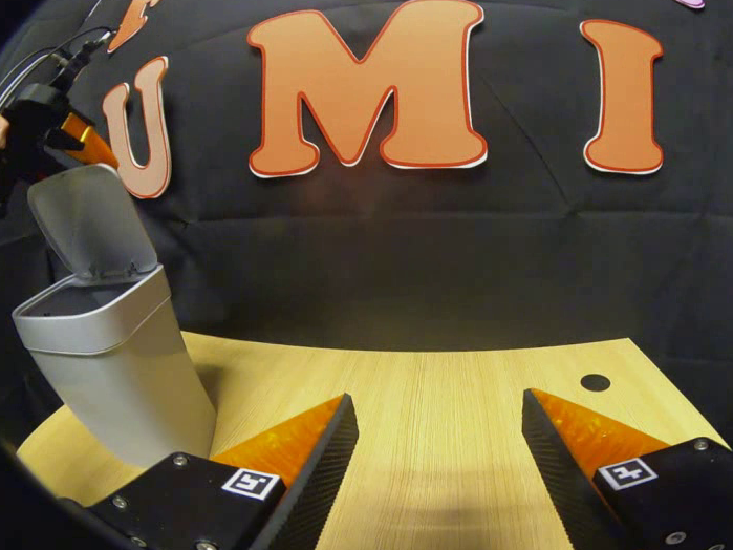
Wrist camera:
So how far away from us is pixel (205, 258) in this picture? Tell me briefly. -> Estimated at 580 millimeters.
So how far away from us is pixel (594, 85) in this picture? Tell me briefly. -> Estimated at 321 millimeters.
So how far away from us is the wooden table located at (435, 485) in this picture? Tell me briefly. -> Estimated at 315 millimeters.
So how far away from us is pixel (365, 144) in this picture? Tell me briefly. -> Estimated at 431 millimeters.
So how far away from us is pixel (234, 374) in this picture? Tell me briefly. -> Estimated at 563 millimeters.
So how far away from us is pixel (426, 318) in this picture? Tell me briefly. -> Estimated at 549 millimeters.
